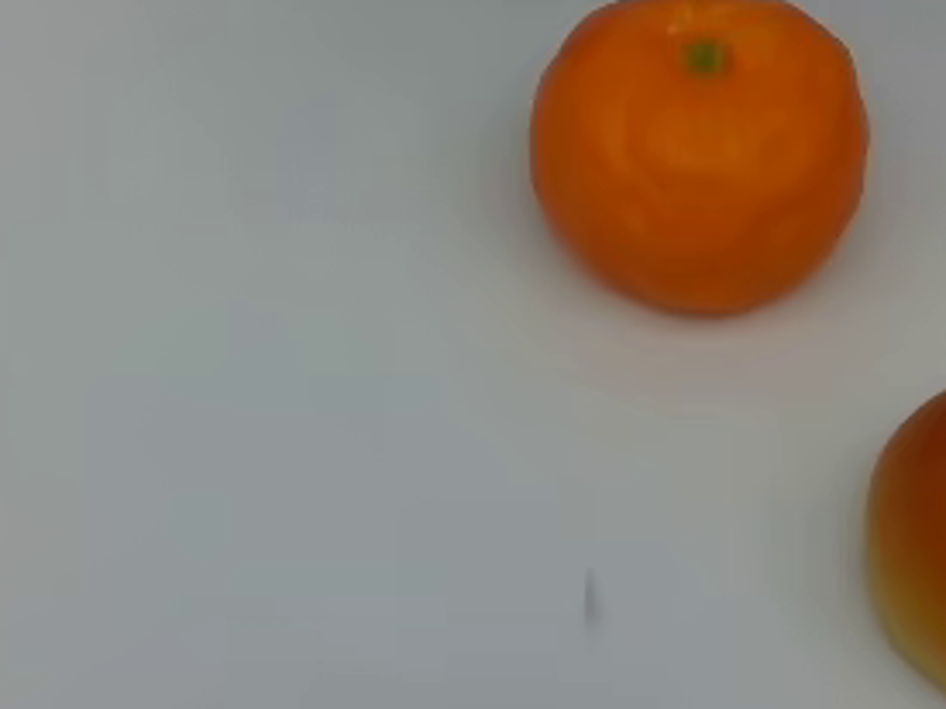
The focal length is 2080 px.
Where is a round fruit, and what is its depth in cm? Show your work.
Position in the image: (696, 115)
Edge pixels: (535, 121), (861, 176)
Size in pixels = √((861 − 535)² + (176 − 121)²) = 331 px
True size ≈ 6.7 cm
Distance from the camera = focal length × true size / size in pixels = 2080 × 6.7 / 331 = 42.1 cm
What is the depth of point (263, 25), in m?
0.48
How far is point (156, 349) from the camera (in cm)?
42.8
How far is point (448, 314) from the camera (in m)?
0.43
